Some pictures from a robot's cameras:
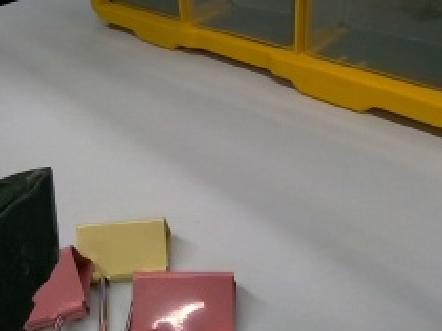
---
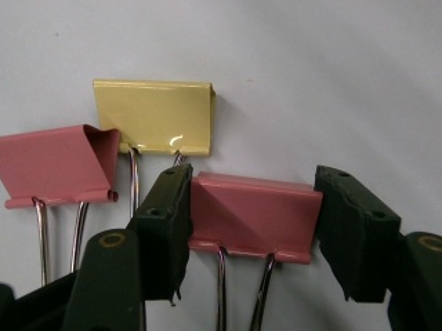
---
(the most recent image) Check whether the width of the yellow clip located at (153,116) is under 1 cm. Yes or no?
no
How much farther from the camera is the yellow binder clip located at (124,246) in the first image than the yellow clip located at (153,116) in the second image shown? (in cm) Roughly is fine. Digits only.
8
